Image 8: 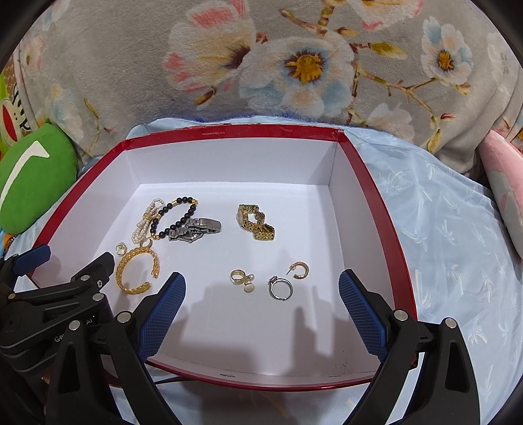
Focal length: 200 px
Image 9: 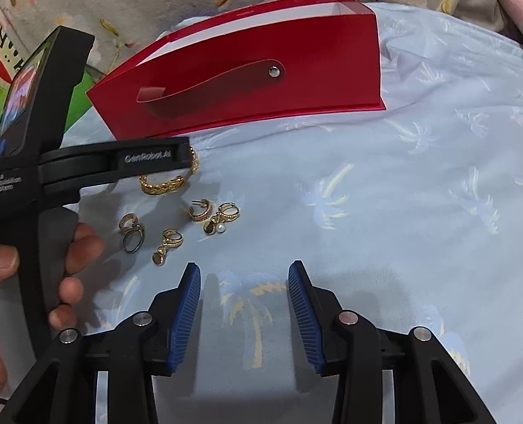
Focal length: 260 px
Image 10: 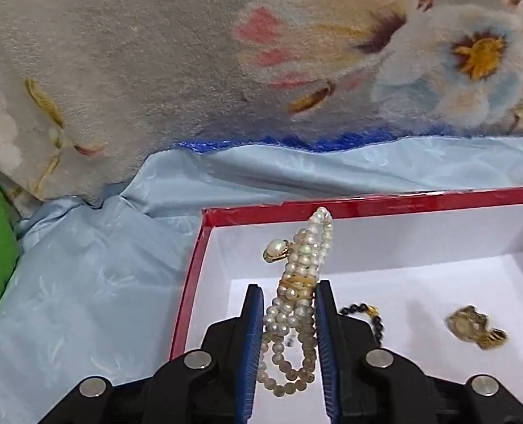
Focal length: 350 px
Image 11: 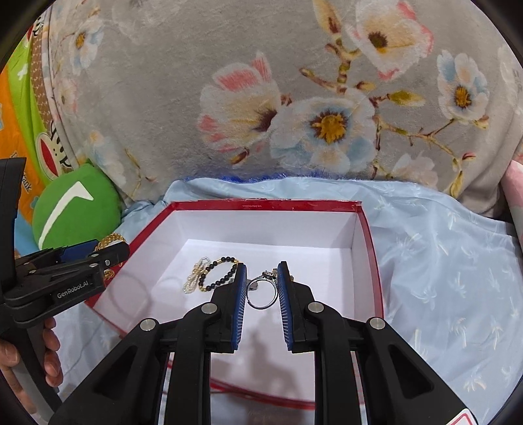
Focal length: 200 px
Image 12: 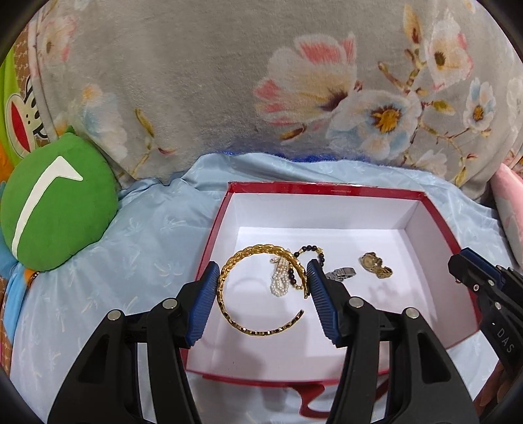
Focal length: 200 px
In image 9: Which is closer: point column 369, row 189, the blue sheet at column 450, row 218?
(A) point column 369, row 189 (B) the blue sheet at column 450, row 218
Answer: B
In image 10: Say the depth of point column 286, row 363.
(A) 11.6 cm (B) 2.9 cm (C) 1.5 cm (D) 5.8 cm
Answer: A
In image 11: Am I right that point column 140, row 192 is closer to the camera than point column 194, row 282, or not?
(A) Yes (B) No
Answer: B
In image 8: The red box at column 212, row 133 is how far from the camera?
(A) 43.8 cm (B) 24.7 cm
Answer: B
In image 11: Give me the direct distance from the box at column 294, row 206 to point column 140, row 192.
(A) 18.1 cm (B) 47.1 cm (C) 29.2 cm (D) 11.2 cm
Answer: B
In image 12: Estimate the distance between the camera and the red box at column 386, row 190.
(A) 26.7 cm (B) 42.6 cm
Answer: A
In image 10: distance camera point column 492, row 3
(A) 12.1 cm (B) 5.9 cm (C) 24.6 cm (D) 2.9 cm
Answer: C
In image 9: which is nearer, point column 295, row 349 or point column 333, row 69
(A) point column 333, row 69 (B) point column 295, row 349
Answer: B
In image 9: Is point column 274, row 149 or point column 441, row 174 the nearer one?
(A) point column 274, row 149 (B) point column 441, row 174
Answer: B
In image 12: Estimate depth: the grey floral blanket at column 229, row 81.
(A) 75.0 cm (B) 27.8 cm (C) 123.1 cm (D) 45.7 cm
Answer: B
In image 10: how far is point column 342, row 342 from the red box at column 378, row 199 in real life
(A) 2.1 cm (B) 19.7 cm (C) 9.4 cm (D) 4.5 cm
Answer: B
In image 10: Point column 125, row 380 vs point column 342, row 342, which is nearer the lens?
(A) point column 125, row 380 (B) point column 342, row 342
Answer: B
